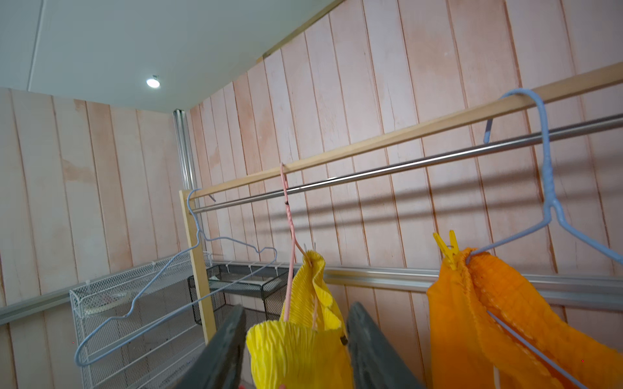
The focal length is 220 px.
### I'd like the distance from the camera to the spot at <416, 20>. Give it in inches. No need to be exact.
16 inches

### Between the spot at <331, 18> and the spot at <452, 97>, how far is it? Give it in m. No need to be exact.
0.32 meters

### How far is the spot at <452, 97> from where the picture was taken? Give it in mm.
382 millimeters

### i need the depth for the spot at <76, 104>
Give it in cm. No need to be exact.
63 centimeters

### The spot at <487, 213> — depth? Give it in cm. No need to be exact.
36 centimeters

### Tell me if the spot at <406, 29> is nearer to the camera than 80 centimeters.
Yes

